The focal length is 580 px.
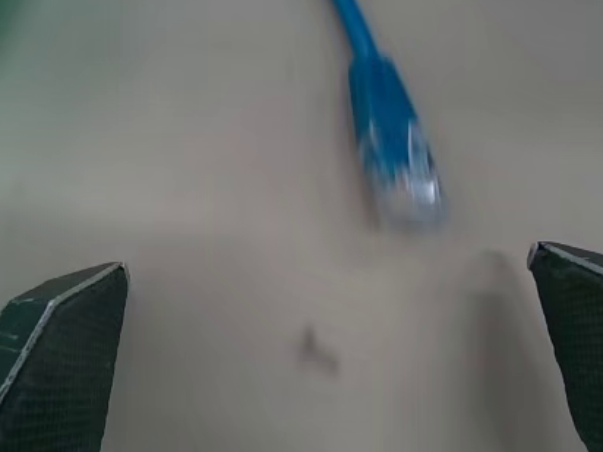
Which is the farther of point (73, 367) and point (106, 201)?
point (106, 201)

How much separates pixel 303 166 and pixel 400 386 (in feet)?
0.148

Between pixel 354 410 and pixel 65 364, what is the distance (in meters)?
0.049

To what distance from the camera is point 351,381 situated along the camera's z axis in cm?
9.9

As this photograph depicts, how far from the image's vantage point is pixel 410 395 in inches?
3.89

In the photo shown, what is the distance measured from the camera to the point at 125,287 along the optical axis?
0.097 meters

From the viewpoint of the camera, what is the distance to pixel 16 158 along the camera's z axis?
0.354 feet

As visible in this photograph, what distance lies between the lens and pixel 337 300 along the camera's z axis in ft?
0.343

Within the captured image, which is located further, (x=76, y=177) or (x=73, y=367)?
(x=76, y=177)

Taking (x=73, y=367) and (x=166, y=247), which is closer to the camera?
(x=73, y=367)

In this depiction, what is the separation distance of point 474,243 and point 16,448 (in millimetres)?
83

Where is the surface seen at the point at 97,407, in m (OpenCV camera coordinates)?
(-0.029, 0.026, 0.080)

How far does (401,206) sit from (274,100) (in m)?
0.034

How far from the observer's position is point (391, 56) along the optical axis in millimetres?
123

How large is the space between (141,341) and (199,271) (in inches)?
0.64

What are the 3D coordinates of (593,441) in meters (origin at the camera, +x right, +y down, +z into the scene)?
(0.041, 0.030, 0.081)

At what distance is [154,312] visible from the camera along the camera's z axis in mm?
100

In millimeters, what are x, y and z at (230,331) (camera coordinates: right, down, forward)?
(-12, 18, 100)

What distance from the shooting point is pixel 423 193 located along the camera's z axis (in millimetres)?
107

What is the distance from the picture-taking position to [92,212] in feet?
0.347
